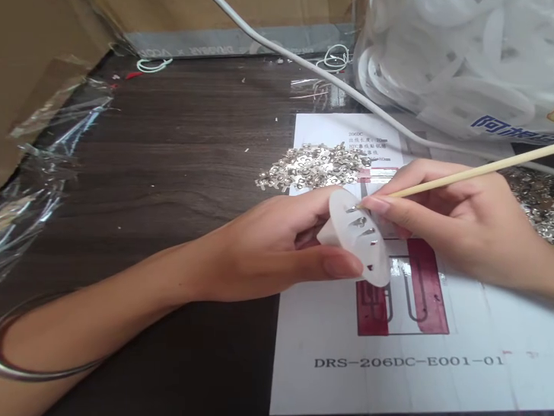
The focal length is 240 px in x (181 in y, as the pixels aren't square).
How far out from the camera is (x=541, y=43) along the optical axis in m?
0.07

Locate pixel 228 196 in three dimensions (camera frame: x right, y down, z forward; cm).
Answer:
(-3.9, -1.4, 22.1)

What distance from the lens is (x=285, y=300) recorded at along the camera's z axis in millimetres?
185

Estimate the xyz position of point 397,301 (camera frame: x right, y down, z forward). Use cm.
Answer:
(8.4, 8.7, 16.5)

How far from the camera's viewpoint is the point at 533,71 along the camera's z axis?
81 millimetres

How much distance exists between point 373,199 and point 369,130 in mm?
126

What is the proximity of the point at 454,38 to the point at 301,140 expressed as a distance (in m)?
0.15

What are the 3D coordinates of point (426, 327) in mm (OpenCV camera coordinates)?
(100, 106, 156)

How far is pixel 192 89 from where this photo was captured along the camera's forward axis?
0.895 ft

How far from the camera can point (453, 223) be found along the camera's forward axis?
0.361 ft

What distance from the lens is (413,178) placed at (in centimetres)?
12.1

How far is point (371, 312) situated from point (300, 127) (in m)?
0.21

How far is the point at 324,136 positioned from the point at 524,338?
0.823 feet

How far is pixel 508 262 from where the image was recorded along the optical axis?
101mm

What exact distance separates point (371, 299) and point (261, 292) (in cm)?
8.3

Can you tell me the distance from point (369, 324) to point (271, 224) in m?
0.12

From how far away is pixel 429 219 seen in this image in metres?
0.12

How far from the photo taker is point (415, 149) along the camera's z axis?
195 mm
